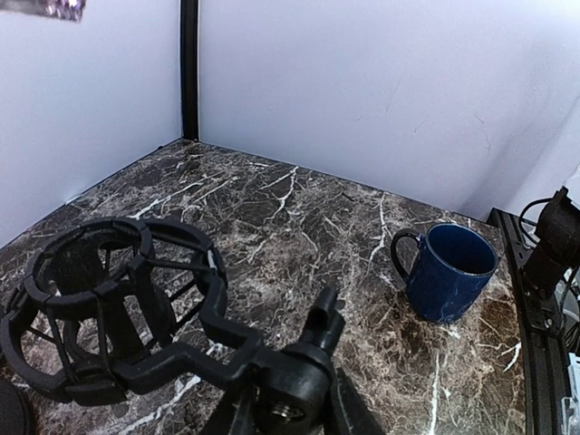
Along the camera's viewing axis, pixel [130, 29] is 47.4 cm out.
Measured from the camera, pixel [51, 93] is 37.8 cm away.
distance from pixel [51, 93] to pixel [479, 130] is roughly 74.5 cm
In the comparison between pixel [212, 386] and pixel [62, 19], the closer to the camera is pixel [212, 386].
Pixel [374, 84] lies at a distance from pixel [475, 169] of about 25.4 cm.
Looking through the camera, pixel [479, 130] is about 48.0 cm away.
The camera depth at pixel [374, 84] is 52.8 cm.
Measured point to point, pixel [212, 386] and pixel [130, 29] are 63.3 cm apart.
